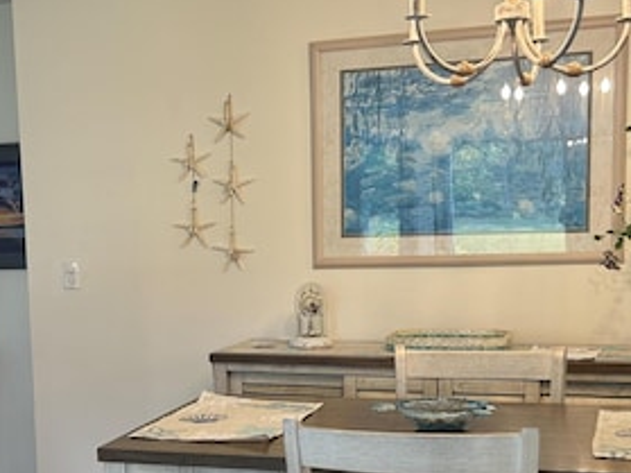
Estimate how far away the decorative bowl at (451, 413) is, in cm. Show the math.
Endpoints: (396, 411), (492, 411)
True size ≈ 20.8 cm
Size in the image = 492 - 396 = 96 px
Focal length ≈ 1040 px
Depth = focal length · true size / size in the image = 1040 · 20.8 / 96 = 225.3 cm
